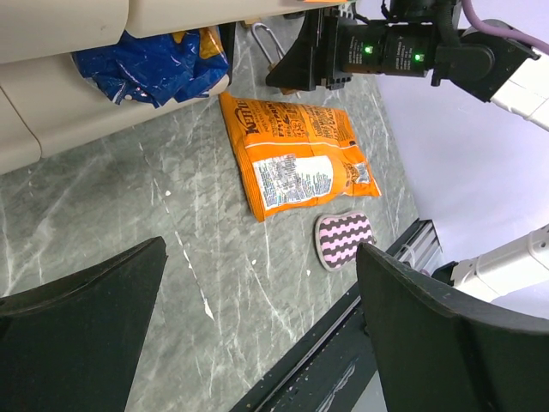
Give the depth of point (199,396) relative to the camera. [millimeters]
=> 359 millimeters
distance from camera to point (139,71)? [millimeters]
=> 265 millimeters
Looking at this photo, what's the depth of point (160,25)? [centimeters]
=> 14.4 centimeters
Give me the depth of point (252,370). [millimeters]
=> 412 millimeters
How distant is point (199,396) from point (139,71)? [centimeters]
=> 32.7 centimeters
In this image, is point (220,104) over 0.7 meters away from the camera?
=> no
